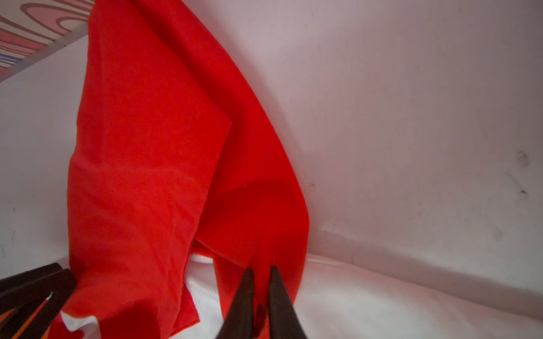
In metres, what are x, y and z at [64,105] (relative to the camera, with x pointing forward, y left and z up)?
(0.214, 0.226, 0.068)

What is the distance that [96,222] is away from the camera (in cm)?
15.7

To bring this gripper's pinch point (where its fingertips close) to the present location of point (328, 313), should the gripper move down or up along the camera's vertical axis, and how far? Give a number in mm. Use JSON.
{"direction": "down", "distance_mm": 33}

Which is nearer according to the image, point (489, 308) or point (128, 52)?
point (489, 308)

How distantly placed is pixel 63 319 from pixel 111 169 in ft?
0.487

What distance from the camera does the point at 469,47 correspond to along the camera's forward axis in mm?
104

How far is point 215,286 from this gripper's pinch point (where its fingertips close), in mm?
62

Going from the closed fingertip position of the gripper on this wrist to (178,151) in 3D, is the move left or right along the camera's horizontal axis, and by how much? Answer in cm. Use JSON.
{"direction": "left", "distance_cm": 5.6}

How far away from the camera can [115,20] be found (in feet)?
0.436

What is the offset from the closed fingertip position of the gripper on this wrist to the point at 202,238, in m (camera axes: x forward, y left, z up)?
(0.025, 0.040, 0.010)

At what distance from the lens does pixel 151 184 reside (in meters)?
0.134

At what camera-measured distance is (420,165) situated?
0.355 ft

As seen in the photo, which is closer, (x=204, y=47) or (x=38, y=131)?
(x=204, y=47)

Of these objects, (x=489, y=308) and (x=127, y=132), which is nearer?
(x=489, y=308)

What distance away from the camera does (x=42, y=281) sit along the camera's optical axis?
145 millimetres

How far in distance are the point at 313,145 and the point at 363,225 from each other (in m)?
0.056

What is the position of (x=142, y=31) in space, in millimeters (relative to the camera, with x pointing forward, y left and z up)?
(131, 84, 89)

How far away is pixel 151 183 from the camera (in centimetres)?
13.3

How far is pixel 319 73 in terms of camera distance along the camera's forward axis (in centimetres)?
12.8

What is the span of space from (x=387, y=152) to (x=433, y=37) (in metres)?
0.067

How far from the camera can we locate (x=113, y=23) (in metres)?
0.133

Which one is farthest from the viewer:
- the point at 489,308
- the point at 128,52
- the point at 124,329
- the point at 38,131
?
the point at 38,131

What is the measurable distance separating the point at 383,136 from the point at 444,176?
37mm

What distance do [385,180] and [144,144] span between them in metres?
0.157

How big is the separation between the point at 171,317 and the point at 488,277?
0.202m

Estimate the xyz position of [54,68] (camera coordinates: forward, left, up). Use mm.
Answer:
(225, 249, 111)

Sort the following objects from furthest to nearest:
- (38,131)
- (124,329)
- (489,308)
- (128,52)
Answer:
(38,131)
(124,329)
(128,52)
(489,308)
